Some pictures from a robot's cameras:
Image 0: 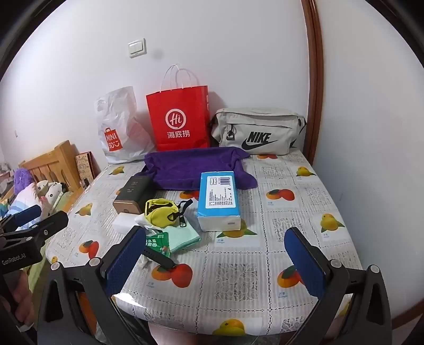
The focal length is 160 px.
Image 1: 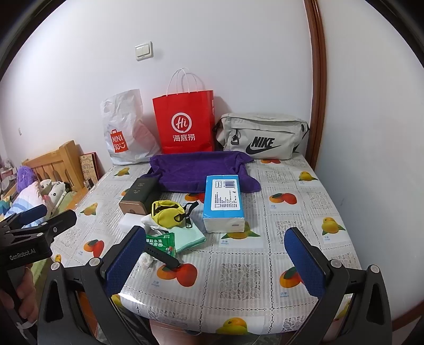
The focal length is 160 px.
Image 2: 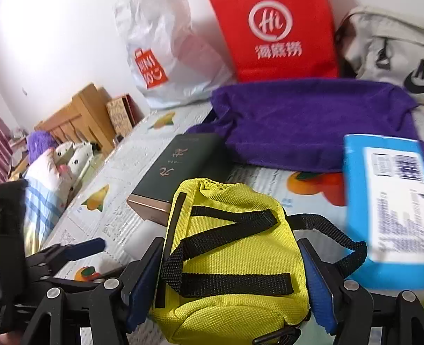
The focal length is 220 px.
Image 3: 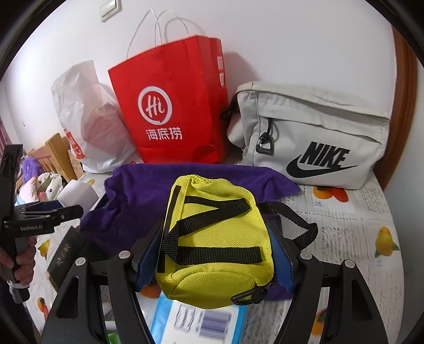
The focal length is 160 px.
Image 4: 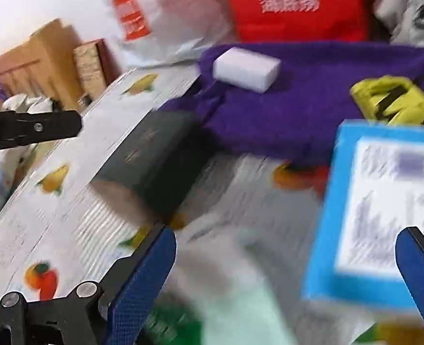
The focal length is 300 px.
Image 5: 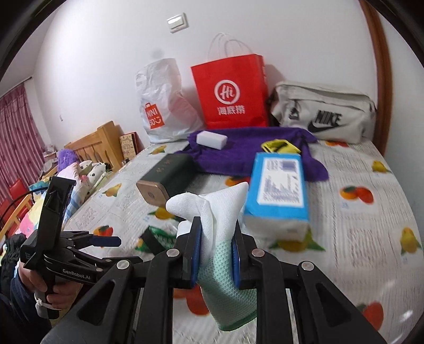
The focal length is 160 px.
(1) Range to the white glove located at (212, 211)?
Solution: The estimated depth of the white glove located at (212, 211) from the camera is 11.1 cm.
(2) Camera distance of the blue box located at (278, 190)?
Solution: The z-distance from the camera to the blue box located at (278, 190) is 22.2 cm.
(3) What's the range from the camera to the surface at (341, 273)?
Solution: The surface at (341, 273) lies at roughly 14.3 cm from the camera.
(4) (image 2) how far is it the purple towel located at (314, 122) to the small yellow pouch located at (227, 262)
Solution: As the crow flies, the purple towel located at (314, 122) to the small yellow pouch located at (227, 262) is 28.9 cm.
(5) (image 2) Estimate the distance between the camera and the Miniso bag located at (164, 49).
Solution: The Miniso bag located at (164, 49) appears at a camera distance of 39.2 cm.
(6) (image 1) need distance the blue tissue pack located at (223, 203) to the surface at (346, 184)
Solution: In the real scene, the blue tissue pack located at (223, 203) and the surface at (346, 184) are separated by 50.5 cm, point to point.
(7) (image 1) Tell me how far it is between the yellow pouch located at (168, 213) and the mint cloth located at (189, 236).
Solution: As the crow flies, the yellow pouch located at (168, 213) to the mint cloth located at (189, 236) is 6.4 cm.
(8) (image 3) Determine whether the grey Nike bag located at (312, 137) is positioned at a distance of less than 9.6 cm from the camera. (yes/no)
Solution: no
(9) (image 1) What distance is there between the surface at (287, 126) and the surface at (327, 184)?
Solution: The surface at (327, 184) lies at a distance from the surface at (287, 126) of about 33.3 cm.
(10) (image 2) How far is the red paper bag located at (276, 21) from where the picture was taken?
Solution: From where the picture was taken, the red paper bag located at (276, 21) is about 32.3 cm away.
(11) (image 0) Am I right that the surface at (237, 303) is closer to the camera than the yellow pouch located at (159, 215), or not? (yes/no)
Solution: yes
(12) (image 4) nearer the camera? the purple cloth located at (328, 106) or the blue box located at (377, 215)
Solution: Comparing how far the purple cloth located at (328, 106) and the blue box located at (377, 215) are from the camera, the nearer is the blue box.
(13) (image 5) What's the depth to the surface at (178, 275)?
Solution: From the lens, the surface at (178, 275) is about 6.5 cm away.
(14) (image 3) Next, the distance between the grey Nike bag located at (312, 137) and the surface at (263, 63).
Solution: A straight line from the grey Nike bag located at (312, 137) to the surface at (263, 63) would be 20.5 cm long.
